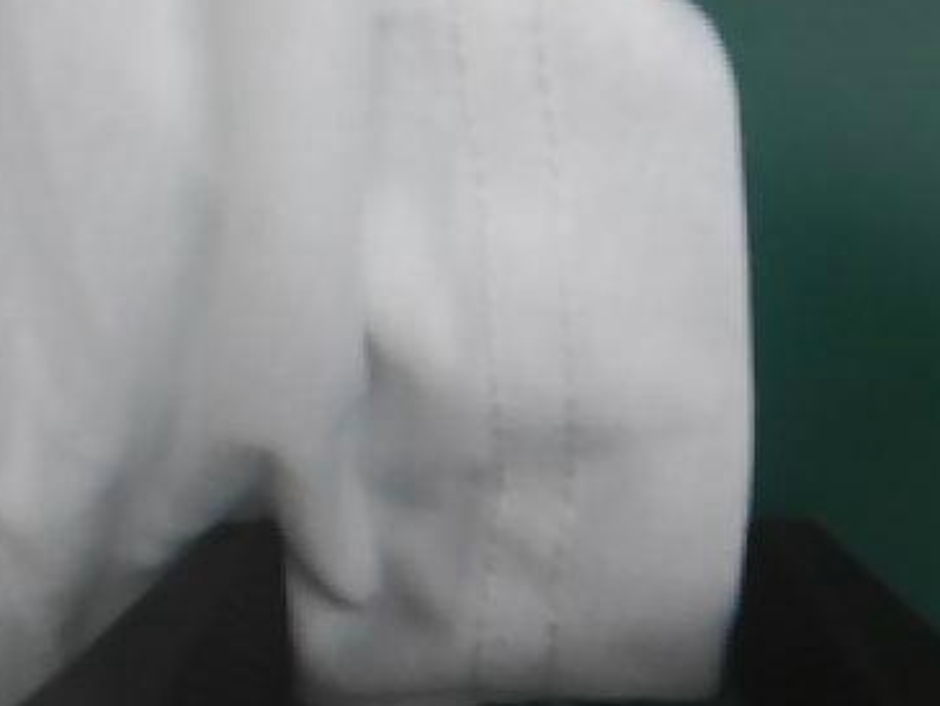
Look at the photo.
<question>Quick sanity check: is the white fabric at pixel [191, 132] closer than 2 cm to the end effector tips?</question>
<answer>No.</answer>
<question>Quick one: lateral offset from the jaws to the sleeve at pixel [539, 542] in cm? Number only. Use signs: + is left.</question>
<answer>-0.3</answer>
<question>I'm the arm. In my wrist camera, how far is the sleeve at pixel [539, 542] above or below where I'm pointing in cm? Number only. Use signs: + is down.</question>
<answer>-1.1</answer>
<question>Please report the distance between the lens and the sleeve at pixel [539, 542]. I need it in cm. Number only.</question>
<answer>11.3</answer>
